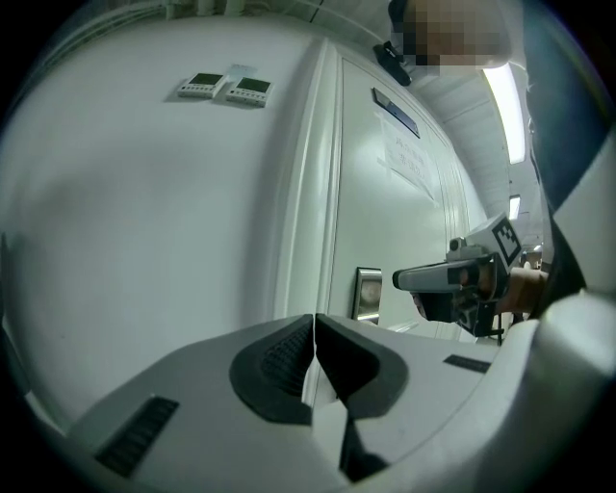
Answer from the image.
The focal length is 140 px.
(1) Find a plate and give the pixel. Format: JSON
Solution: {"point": [368, 294]}
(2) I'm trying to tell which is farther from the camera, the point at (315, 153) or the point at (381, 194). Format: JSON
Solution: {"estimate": "point at (381, 194)"}
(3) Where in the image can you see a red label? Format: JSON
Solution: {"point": null}
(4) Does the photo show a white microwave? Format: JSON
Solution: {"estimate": false}
